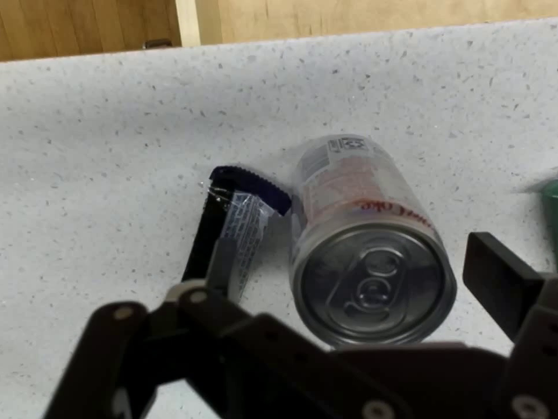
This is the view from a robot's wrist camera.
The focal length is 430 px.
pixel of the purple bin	no purple bin in view
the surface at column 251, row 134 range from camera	23 cm
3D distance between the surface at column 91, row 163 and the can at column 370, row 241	17 cm
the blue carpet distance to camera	blue carpet not found
